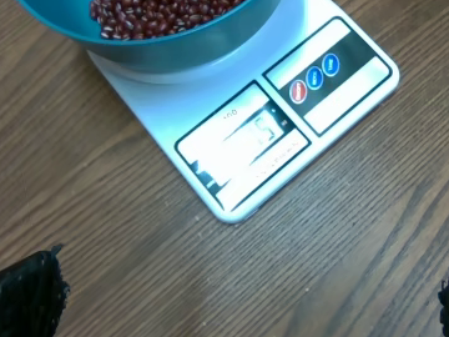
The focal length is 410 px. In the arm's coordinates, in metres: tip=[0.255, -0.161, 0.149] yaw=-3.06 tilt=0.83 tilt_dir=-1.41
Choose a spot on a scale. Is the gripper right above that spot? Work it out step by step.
Scale: at (242, 116)
Going straight down, the gripper lands at: (282, 283)
Error right in the image ≈ -0.023 m
Error up in the image ≈ 0.098 m
Image right, in the arm's axes = (cos(yaw), sin(yaw)) = (cos(-3.06), sin(-3.06)) = (-0.997, -0.082)
Image up, in the arm's axes = (-sin(yaw), cos(yaw)) = (0.082, -0.997)
Move = error right · image right + error up · image up = -0.023 · (-0.997, -0.082) + 0.098 · (0.082, -0.997) = (0.031, -0.096) m
New position = tip + move = (0.255, -0.161) + (0.031, -0.096) = (0.286, -0.257) m
Length of the move = √(0.031² + (-0.096)²) = 0.101 m
Lined up (within 0.02 m)? 0.101 ≥ 0.02, so no
